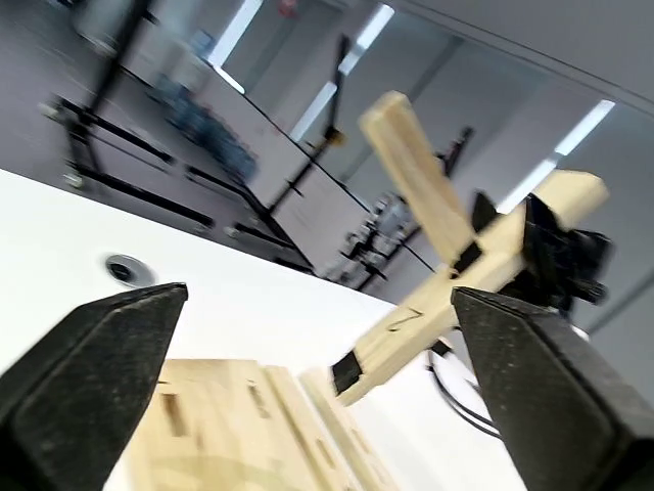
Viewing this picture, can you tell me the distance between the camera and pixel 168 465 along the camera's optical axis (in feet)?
0.663

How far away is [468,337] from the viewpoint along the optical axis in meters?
0.089

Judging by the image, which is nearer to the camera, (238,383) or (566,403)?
(566,403)

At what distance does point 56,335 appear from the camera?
5.5cm

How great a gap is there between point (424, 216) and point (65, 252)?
34.3 centimetres

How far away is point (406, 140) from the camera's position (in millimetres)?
186

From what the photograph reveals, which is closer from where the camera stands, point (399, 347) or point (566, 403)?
point (566, 403)

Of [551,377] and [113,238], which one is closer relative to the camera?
[551,377]

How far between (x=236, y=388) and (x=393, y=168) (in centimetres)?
24.0

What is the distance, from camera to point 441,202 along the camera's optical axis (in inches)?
7.96

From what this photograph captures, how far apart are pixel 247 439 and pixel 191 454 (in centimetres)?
5.2

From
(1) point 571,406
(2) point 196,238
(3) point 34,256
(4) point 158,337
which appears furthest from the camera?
(2) point 196,238

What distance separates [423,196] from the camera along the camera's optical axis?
0.200 meters

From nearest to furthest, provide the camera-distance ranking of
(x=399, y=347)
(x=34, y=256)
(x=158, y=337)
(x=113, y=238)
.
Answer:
(x=158, y=337) < (x=399, y=347) < (x=34, y=256) < (x=113, y=238)

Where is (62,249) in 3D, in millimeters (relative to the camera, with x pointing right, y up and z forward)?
(-263, 19, 311)

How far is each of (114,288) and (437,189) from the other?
321mm

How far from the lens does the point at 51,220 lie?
328 mm

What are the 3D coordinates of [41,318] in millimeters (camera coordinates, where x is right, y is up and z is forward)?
(-224, -40, 244)

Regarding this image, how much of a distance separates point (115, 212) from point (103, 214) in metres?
0.023

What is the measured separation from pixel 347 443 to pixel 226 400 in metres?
0.177

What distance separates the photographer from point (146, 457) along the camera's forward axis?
198mm

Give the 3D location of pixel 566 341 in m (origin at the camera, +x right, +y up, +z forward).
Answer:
(0.048, -0.015, 0.062)

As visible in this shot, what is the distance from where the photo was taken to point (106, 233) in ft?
1.232
